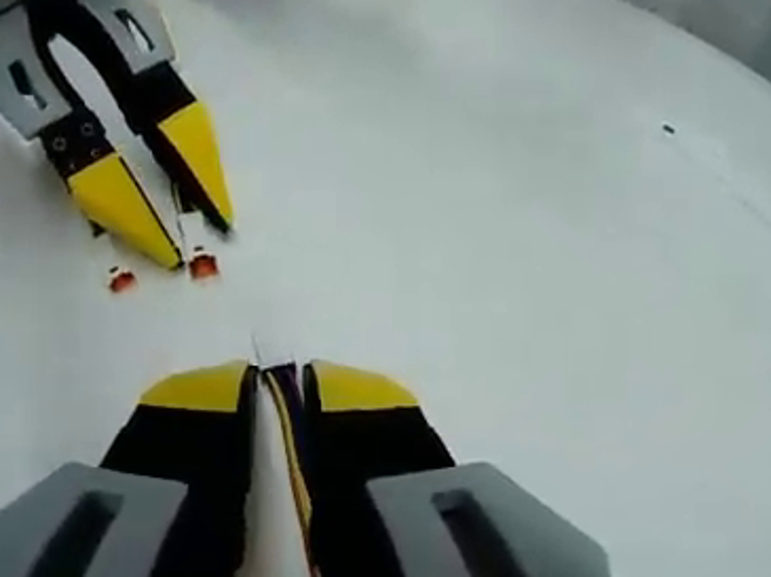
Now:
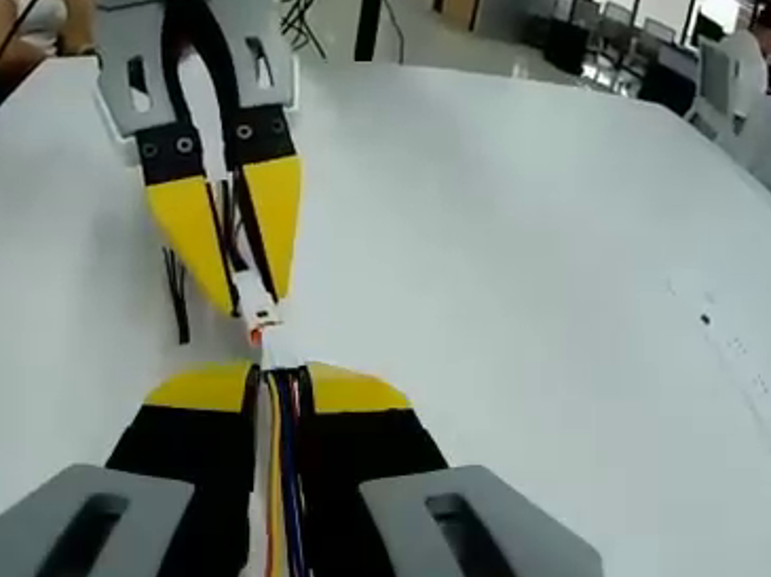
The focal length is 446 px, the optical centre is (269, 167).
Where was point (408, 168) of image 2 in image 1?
[315, 48]
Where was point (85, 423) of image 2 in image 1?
[8, 360]
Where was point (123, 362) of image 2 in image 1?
[40, 282]
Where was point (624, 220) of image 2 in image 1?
[554, 61]
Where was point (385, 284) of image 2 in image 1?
[314, 143]
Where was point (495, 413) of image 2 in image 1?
[478, 240]
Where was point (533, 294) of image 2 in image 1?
[479, 128]
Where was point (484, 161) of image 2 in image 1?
[393, 32]
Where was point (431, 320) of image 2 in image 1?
[375, 165]
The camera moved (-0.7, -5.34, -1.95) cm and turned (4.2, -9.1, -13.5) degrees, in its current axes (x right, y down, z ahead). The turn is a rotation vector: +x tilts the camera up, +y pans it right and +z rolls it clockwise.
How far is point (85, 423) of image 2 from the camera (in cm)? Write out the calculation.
Match in image 1: (8, 360)
Lens distortion: too large to triangulate
Depth ≈ 15.6 cm
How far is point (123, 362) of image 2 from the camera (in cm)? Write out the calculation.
Match in image 1: (40, 282)
Lens distortion: too large to triangulate
Depth ≈ 18.7 cm
